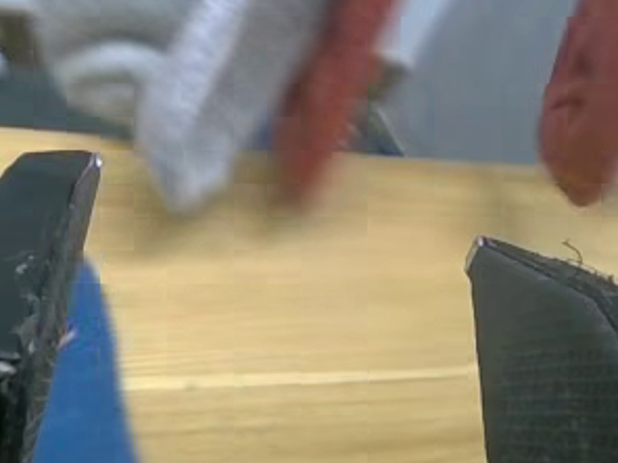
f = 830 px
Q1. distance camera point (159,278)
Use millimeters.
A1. 285

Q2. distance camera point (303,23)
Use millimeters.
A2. 262

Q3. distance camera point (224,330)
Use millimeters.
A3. 280

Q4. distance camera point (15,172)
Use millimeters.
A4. 84

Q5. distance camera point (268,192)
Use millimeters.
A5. 322

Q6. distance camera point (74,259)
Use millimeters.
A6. 85

